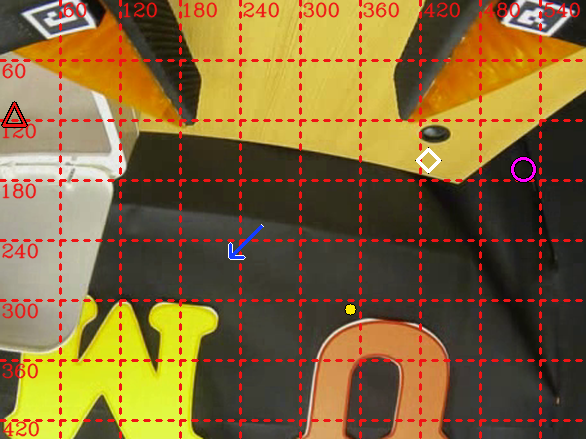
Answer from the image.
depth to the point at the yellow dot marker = 65.1 cm
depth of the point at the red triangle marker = 35.8 cm
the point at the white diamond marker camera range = 71.0 cm
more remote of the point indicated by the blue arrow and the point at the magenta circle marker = the point at the magenta circle marker
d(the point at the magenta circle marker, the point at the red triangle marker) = 94.4 cm
